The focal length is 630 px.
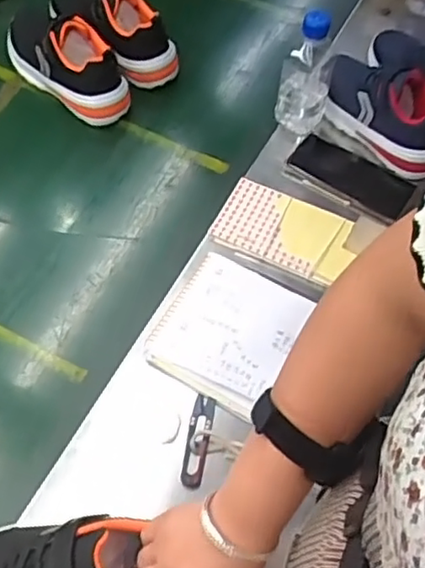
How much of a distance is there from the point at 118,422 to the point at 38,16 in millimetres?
799

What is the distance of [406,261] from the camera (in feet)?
1.23

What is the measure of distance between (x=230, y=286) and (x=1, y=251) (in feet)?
0.92

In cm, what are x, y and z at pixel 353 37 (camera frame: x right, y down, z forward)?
(24.0, -42.1, 108.1)

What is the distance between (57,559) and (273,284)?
1.239 feet

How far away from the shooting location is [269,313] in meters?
0.73

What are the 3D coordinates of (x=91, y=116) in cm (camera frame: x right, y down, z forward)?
(-17.6, -24.3, 92.0)

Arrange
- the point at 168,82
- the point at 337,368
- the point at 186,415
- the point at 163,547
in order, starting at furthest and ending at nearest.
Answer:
the point at 168,82, the point at 186,415, the point at 163,547, the point at 337,368

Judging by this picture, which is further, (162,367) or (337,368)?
(162,367)

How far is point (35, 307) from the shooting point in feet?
2.49

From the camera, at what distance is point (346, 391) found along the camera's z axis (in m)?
0.42

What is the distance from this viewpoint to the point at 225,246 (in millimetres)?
779

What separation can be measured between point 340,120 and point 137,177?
0.991 ft

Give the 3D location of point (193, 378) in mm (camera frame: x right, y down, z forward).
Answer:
(-21, 102, 682)

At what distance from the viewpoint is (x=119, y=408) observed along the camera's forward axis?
26.19 inches

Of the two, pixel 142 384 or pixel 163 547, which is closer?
pixel 163 547

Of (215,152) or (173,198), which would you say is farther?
(215,152)

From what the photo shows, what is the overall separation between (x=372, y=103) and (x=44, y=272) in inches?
19.14

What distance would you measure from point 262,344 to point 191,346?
0.08 meters

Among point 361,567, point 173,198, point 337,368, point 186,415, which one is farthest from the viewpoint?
point 173,198

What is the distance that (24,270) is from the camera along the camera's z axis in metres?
0.77

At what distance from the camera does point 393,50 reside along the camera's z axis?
916 mm

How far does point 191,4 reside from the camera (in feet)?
4.01
